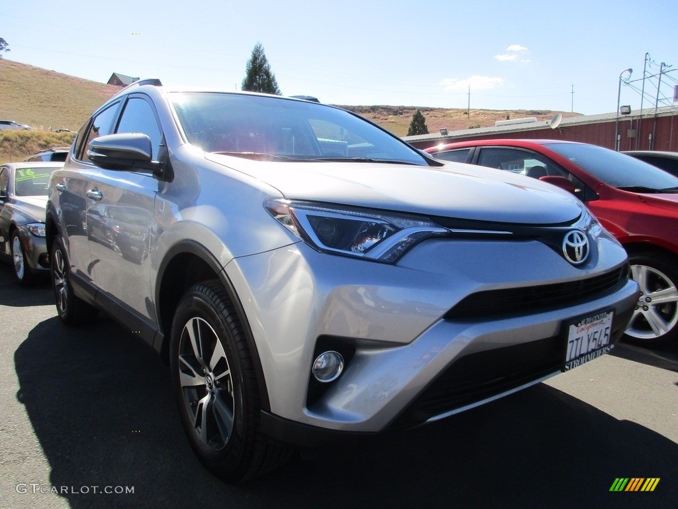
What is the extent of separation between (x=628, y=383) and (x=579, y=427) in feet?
2.46

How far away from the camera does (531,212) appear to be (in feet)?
6.93

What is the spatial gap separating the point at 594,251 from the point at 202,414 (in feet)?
5.85

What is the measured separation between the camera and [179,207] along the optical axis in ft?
7.50

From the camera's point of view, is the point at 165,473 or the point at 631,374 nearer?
the point at 165,473

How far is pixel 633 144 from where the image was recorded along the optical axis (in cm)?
2258

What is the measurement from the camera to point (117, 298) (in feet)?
9.86

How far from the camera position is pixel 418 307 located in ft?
5.48

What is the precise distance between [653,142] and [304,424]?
24.7m

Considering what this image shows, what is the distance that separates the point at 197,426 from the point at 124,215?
1.19 meters

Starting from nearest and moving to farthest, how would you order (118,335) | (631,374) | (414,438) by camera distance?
1. (414,438)
2. (631,374)
3. (118,335)

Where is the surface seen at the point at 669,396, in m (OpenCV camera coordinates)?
(1.83, 0.79, 2.95)

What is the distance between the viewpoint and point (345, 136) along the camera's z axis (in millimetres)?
3191

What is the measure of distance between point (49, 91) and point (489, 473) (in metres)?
80.0

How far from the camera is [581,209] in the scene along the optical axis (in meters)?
2.46

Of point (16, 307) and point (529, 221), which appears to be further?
point (16, 307)

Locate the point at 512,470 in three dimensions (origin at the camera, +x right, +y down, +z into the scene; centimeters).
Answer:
(74, 91, 225)

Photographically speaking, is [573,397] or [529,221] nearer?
[529,221]

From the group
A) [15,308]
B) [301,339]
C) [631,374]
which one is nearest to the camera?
[301,339]

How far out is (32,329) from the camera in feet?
14.4

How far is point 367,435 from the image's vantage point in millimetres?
1691

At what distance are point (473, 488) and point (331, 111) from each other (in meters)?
2.44

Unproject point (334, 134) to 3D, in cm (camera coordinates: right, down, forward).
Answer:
(-3, -73, 323)
